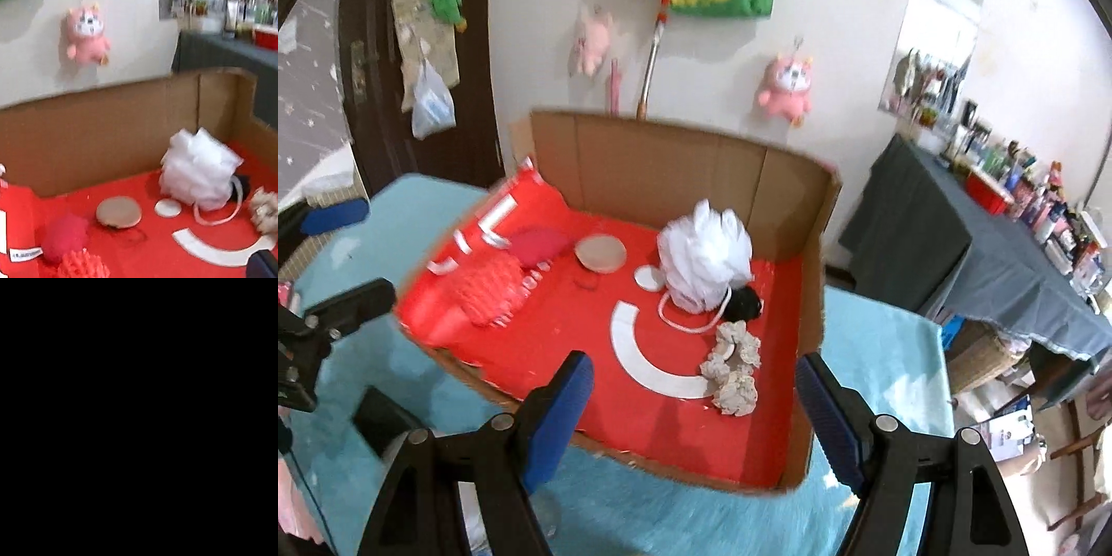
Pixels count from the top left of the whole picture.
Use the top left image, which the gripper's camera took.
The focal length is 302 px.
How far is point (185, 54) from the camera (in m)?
1.23
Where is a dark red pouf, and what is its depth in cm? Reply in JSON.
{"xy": [64, 237], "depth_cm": 30.3}
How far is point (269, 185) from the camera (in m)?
0.38
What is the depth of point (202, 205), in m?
0.35
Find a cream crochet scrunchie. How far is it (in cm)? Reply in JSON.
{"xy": [273, 216], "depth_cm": 32.1}
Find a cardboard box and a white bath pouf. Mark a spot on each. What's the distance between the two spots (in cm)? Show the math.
Cardboard box: pixel (121, 125), depth ~ 38.0 cm
White bath pouf: pixel (197, 169), depth ~ 34.8 cm
Difference across the image ~ 10.6 cm
Depth difference = 38.0 - 34.8 = 3.2 cm
Total distance = sqrt(difference across the image**2 + depth difference**2) = sqrt(10.6**2 + 3.2**2) = 11.1 cm
